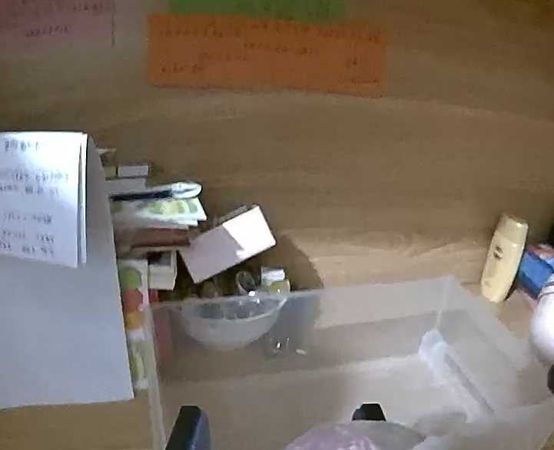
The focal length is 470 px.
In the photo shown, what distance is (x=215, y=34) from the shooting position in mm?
371

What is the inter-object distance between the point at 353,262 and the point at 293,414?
200 mm

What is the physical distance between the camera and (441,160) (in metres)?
0.472

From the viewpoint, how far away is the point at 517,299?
20.49 inches

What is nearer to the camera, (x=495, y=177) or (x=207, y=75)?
(x=207, y=75)

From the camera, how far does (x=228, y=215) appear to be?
0.422 meters

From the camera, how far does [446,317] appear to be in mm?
393

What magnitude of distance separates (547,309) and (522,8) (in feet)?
1.302

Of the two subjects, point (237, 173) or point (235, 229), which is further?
point (237, 173)

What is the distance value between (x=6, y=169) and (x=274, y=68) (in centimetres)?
24.9

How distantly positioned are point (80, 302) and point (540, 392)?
321 mm

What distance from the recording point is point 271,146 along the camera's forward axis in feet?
1.387

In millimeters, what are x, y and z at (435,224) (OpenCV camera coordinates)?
(173, -4, 500)

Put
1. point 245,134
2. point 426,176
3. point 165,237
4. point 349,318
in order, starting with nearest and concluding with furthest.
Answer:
1. point 165,237
2. point 349,318
3. point 245,134
4. point 426,176

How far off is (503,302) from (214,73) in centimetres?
40.6

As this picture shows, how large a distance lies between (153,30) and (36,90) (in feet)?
0.352

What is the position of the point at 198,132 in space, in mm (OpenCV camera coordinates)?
(-67, -81, 401)

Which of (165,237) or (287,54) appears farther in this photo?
(287,54)

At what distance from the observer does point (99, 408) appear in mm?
320

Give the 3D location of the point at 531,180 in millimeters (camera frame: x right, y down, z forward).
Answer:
(304, -63, 511)

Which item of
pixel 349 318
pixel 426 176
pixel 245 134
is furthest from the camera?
pixel 426 176

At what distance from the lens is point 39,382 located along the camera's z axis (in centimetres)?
30.7

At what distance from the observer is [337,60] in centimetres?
40.5
